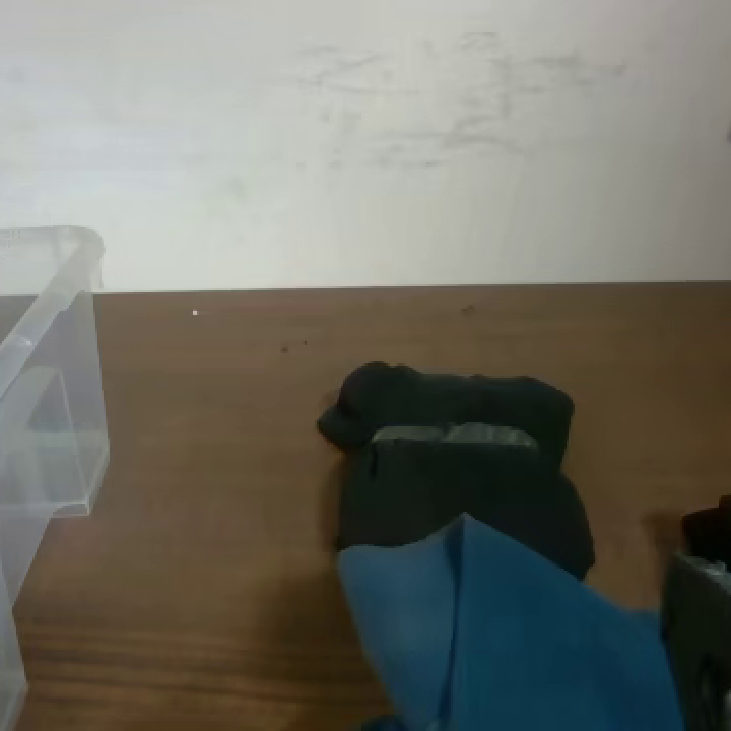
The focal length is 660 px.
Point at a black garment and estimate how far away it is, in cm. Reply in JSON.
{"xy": [392, 396], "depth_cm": 40.3}
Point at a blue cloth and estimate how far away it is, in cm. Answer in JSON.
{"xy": [502, 648], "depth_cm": 20.0}
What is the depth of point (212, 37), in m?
0.52
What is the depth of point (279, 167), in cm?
57.1
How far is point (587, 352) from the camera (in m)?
0.50
